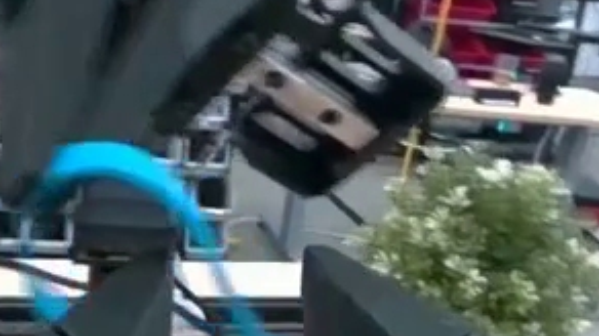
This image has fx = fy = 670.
Which of the two, the spot at (325, 230) or the spot at (255, 296), is further from the camera?
[1] the spot at (255, 296) [2] the spot at (325, 230)
-> [2]
depth of the spot at (534, 175)
[1] 77 cm [2] 54 cm
-> [2]
Camera-to-spot at (546, 136) range?
[1] 1309 cm [2] 296 cm [3] 622 cm [4] 2754 cm
-> [2]
how far away is the spot at (99, 27) from the camera in this shot
[1] 19 cm [2] 11 cm
-> [2]
For this image, is the spot at (185, 316) less than 90 cm away from the camera?
[1] No [2] Yes
-> [2]
Can you measure the spot at (255, 296) to the spot at (534, 175)?
[1] 15 cm [2] 29 cm
-> [2]
Next, the distance between the spot at (425, 80) and the spot at (99, 27).
[1] 20 cm [2] 10 cm
-> [2]
